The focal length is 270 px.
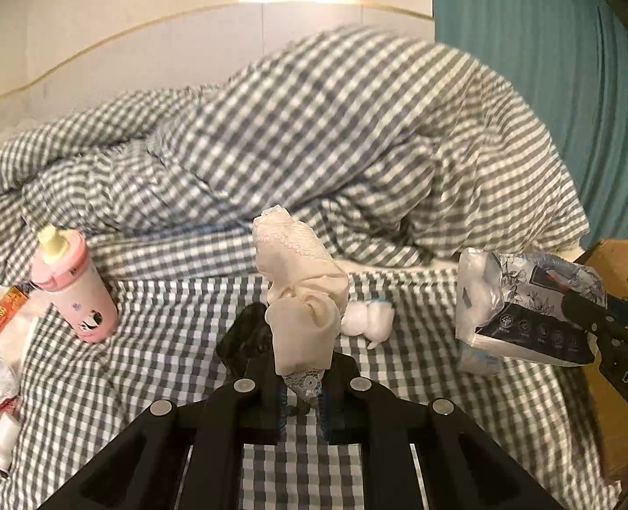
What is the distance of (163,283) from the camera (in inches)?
13.35

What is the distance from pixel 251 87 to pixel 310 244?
0.23 metres

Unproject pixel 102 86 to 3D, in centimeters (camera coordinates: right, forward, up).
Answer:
(-96.1, 78.1, 80.6)

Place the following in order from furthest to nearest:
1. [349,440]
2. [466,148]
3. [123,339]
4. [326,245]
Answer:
[326,245], [466,148], [123,339], [349,440]

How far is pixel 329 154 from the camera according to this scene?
0.977 ft

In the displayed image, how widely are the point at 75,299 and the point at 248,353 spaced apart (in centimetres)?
22.2

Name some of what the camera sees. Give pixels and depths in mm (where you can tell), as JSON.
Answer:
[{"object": "pink bottle", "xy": [77, 293], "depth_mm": 223}, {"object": "white wad", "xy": [366, 322], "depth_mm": 269}, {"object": "box", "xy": [618, 266]}, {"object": "crumpled checked duvet", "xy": [309, 148], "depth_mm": 292}, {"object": "checked bed sheet", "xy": [142, 385], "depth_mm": 226}, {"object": "cream cloth garment", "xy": [301, 297], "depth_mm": 99}]

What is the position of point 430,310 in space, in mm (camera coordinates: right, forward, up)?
(149, 321, -70)

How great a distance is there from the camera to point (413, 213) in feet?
1.12

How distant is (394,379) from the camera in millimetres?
251

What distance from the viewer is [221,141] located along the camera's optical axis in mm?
268

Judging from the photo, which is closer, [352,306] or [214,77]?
[352,306]

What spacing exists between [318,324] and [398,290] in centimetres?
26.8

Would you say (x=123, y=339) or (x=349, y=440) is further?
(x=123, y=339)

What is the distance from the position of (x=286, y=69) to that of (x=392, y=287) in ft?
0.95

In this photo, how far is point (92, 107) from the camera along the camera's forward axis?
0.28 metres

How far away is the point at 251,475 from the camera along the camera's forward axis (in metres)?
0.17

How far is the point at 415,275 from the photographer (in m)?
0.36
